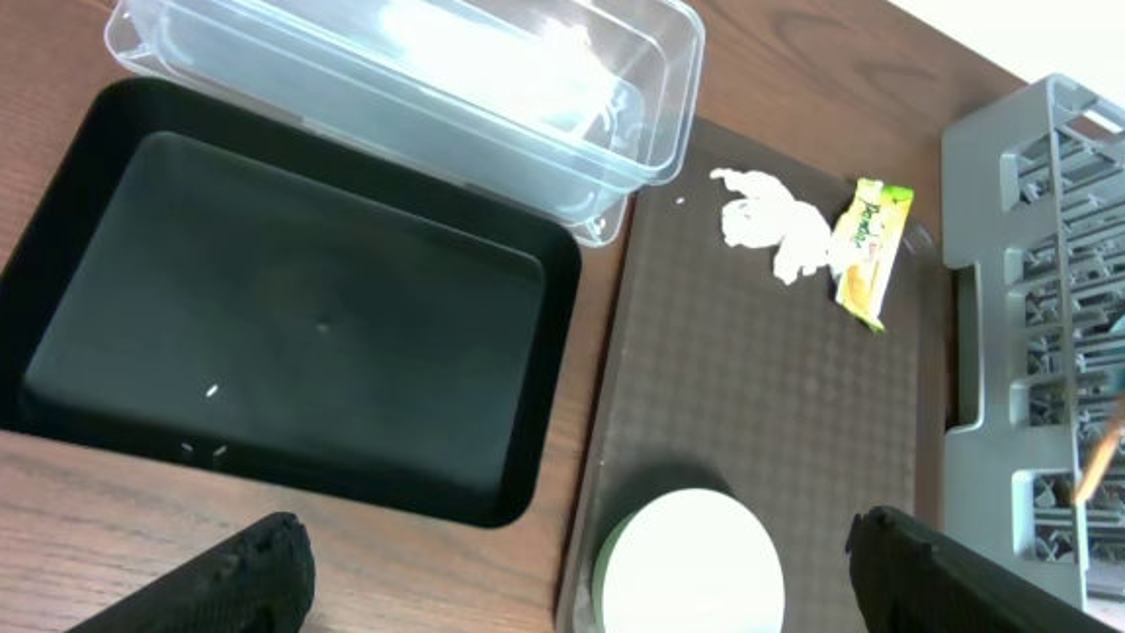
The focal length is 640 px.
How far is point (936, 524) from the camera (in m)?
0.498
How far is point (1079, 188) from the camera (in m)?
0.620
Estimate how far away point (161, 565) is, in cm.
31.3
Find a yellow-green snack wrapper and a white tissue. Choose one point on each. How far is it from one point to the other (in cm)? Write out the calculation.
Yellow-green snack wrapper: pixel (874, 221), depth ~ 52.0 cm
White tissue: pixel (770, 219), depth ~ 49.6 cm
Difference in the image plane ~ 9.3 cm
Depth difference = 52.0 - 49.6 = 2.4 cm
Distance = sqrt(difference in the image plane**2 + depth difference**2) = sqrt(9.3**2 + 2.4**2) = 9.6 cm
